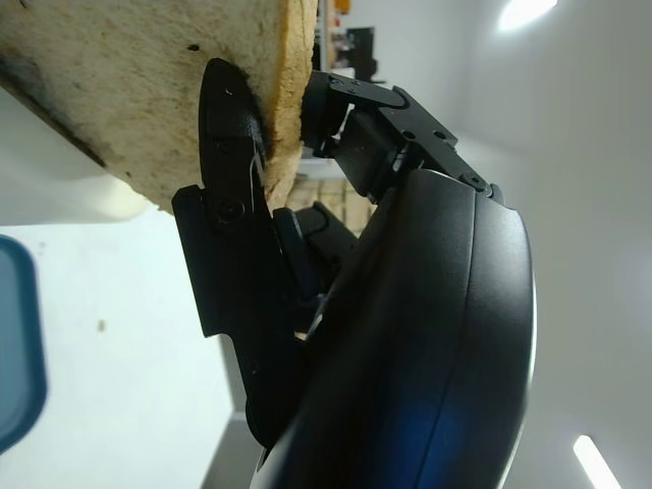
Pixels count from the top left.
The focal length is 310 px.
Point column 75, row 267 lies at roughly 0.304 meters from the camera.
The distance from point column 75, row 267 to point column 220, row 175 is 0.315 meters.
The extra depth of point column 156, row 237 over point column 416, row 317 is 0.364 meters.
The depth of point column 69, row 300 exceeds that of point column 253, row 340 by 0.229 meters.
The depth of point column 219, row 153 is 0.079 meters.
